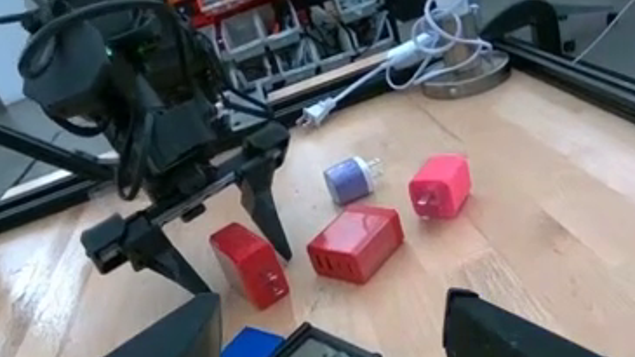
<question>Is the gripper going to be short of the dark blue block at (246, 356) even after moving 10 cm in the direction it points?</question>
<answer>Yep</answer>
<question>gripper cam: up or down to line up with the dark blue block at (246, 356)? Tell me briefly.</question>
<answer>Down in the wrist-cam view.</answer>
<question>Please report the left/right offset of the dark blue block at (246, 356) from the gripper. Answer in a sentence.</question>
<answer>I'd say 2.9 cm left.</answer>
